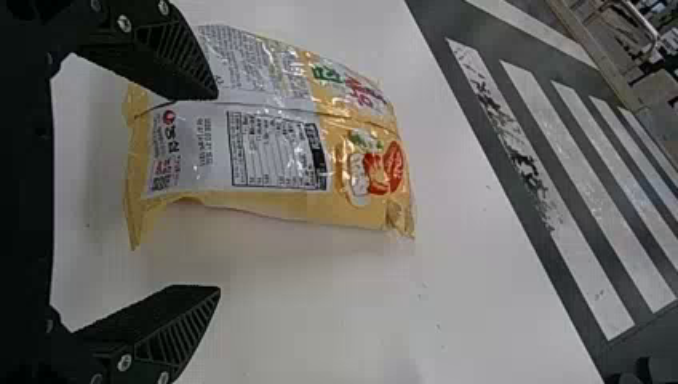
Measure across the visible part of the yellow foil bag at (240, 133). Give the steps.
Physical size ≈ 20.3 cm
Endpoints: (132, 138), (395, 127)
Size in the image = √((395 − 132)² + (138 − 127)²) = 263 px
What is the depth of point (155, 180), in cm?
19.6
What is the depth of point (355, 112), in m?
0.286
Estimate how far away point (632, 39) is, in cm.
746.0
